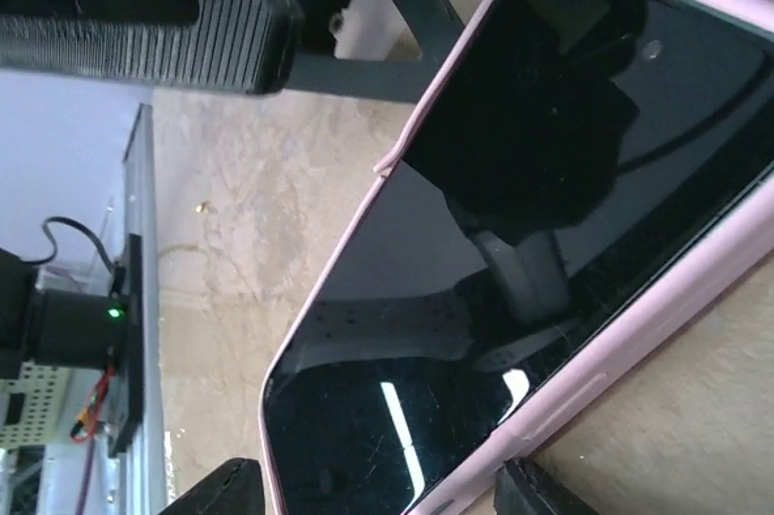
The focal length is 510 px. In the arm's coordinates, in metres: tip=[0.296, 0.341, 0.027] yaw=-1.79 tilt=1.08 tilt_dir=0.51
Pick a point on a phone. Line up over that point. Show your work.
Phone: at (590, 173)
Going straight down, the gripper lands at: (425, 486)
Offset right in the image ≈ 0.043 m
Offset up in the image ≈ 0.050 m
Image right, in the arm's axes = (cos(yaw), sin(yaw)) = (cos(-1.79), sin(-1.79)) = (-0.217, -0.976)
Image up, in the arm's axes = (-sin(yaw), cos(yaw)) = (0.976, -0.217)
Move = offset right * image right + offset up * image up = 0.043 * (-0.217, -0.976) + 0.050 * (0.976, -0.217) = (0.039, -0.053) m
Target = tip + move = (0.296, 0.341) + (0.039, -0.053) = (0.335, 0.288) m
Distance to move = sqrt(0.039^2 + (-0.053)^2) = 0.066 m
Lined up before moving (within 0.02 m)? 0.066 >= 0.02, so no
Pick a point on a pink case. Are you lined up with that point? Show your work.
Pink case: at (764, 221)
Going straight down, the gripper lands at: (425, 486)
Offset right in the image ≈ 0.063 m
Offset up in the image ≈ 0.035 m
Image right, in the arm's axes = (cos(yaw), sin(yaw)) = (cos(-1.79), sin(-1.79)) = (-0.217, -0.976)
Image up, in the arm's axes = (-sin(yaw), cos(yaw)) = (0.976, -0.217)
Move = offset right * image right + offset up * image up = 0.063 * (-0.217, -0.976) + 0.035 * (0.976, -0.217) = (0.020, -0.069) m
Target = tip + move = (0.296, 0.341) + (0.020, -0.069) = (0.316, 0.272) m
Distance to move = sqrt(0.020^2 + (-0.069)^2) = 0.072 m
Lined up (within 0.02 m)? 0.072 >= 0.02, so no
